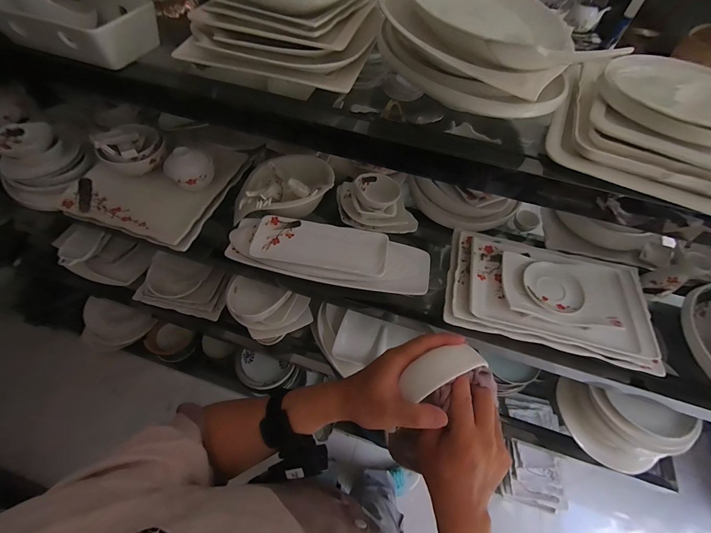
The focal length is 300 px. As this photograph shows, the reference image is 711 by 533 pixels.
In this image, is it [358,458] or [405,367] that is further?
[358,458]

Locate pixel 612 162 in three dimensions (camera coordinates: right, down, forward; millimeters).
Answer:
(333, -135, 388)

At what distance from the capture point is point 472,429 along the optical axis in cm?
29.8

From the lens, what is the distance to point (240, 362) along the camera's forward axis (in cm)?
125.6

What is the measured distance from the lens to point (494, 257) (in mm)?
695

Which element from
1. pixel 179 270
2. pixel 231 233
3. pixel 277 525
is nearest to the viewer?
pixel 277 525

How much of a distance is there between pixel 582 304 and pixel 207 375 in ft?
5.76

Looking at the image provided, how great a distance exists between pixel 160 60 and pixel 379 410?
719 mm

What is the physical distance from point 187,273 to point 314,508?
0.92 metres

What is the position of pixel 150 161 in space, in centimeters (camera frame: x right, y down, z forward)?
(-51.6, -26.4, 75.3)

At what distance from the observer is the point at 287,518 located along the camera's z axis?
0.927 feet

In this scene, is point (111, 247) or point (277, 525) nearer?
point (277, 525)

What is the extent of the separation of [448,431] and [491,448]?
1.75 inches

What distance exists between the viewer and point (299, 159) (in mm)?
750

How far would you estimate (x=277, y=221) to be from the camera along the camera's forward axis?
2.343 ft

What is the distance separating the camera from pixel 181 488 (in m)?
0.27

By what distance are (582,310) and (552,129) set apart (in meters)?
0.37

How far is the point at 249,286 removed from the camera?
86.6cm

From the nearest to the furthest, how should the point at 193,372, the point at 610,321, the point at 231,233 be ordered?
the point at 610,321 → the point at 231,233 → the point at 193,372

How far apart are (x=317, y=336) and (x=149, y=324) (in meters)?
1.04

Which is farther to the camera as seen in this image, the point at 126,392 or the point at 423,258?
the point at 126,392

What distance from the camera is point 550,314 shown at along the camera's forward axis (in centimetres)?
59.6

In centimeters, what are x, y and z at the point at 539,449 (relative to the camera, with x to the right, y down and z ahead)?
(71.2, 71.0, 115.8)
